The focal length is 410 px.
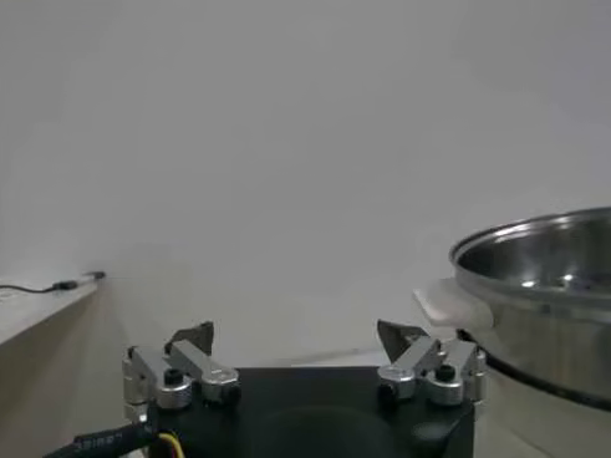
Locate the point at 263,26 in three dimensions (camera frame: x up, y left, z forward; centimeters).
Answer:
(31.4, 6.7, 63.2)

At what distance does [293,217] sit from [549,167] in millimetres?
416

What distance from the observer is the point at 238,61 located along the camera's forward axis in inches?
25.17

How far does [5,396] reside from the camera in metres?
0.71

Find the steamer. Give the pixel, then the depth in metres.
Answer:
(583,313), 0.258 metres

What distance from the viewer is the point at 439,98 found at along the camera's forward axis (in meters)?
0.66

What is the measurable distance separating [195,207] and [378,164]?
0.31 meters

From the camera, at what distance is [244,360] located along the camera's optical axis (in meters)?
0.71

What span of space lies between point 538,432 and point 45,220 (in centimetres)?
73.3

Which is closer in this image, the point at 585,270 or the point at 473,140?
the point at 585,270

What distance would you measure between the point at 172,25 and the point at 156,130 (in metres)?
0.16

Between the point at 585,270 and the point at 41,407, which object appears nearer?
the point at 585,270

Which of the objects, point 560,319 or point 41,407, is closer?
point 560,319

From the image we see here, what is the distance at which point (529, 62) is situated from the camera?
0.65 meters

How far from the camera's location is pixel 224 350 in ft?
2.33

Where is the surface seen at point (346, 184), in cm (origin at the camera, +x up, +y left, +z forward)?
(7.2, -6.5, 67.3)

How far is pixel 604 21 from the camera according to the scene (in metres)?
0.64

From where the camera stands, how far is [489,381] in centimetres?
33.4
